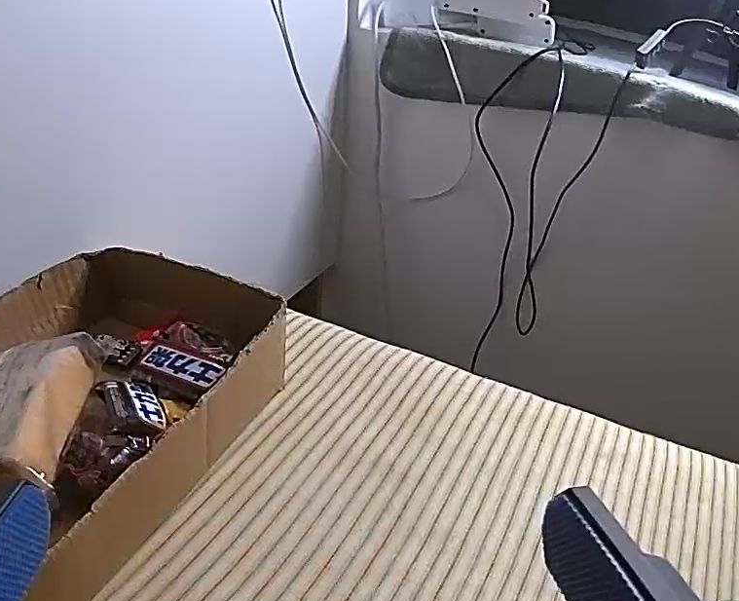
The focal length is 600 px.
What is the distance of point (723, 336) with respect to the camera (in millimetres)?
611

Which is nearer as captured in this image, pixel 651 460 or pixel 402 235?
pixel 651 460

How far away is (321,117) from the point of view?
67.8cm

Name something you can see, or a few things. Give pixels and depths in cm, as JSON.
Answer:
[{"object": "striped cloth", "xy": [434, 580], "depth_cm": 26.9}, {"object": "white power strip", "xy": [493, 5], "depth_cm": 65.1}, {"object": "stone windowsill", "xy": [678, 102], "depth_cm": 54.6}, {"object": "shallow cardboard box", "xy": [152, 521], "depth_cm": 26.0}]

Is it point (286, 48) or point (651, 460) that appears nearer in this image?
point (651, 460)

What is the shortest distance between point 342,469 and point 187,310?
0.521 feet

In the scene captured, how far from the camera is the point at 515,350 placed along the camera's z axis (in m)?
0.742

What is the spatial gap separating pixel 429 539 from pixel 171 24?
1.340 feet

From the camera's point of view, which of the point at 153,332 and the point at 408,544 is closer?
the point at 408,544

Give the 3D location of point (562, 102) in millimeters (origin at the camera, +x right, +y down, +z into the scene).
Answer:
(211, -210, 599)

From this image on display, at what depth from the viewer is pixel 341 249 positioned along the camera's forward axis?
2.633ft

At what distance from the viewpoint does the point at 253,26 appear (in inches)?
20.22

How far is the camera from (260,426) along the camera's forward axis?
35.1 centimetres

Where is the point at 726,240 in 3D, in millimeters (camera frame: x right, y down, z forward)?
(394, -67, 573)

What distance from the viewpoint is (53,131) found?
349 millimetres

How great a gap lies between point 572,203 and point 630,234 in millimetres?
74

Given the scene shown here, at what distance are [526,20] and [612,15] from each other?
2.873 feet

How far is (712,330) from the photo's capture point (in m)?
0.615
